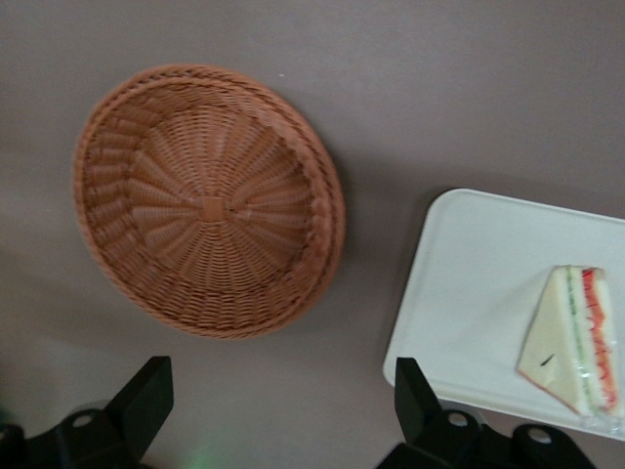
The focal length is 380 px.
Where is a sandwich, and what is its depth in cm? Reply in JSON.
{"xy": [576, 337], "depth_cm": 37.7}
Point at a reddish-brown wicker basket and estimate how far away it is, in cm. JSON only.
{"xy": [210, 199], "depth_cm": 43.2}
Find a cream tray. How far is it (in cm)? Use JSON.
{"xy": [469, 283], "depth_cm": 43.1}
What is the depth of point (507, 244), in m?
0.41
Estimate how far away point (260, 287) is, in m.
0.46
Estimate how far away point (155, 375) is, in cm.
13.1
